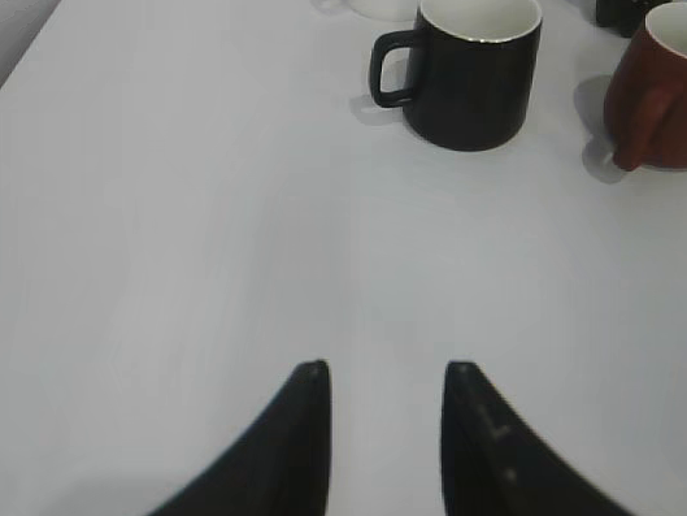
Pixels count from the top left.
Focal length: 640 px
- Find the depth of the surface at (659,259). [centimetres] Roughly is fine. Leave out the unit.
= 38
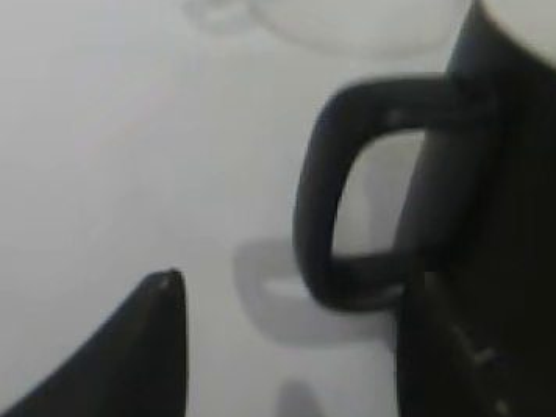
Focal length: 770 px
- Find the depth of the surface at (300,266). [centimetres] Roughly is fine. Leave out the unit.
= 16
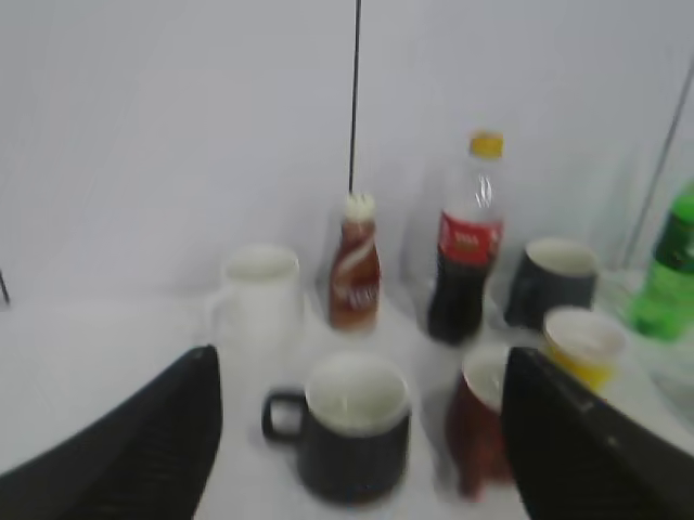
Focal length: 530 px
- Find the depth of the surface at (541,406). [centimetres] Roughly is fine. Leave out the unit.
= 10
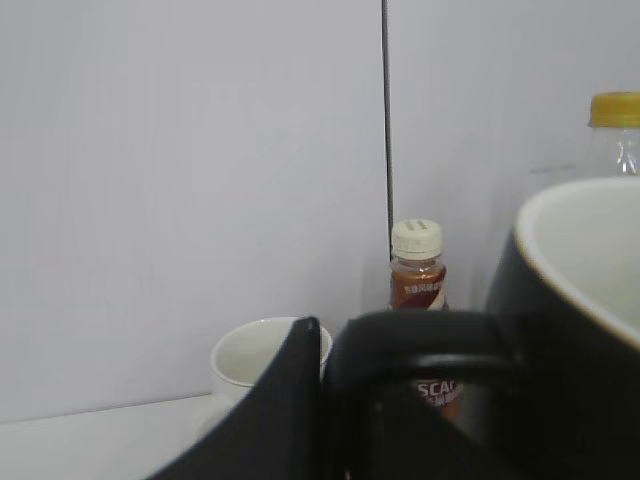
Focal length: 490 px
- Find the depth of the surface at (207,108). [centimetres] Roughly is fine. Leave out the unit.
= 36
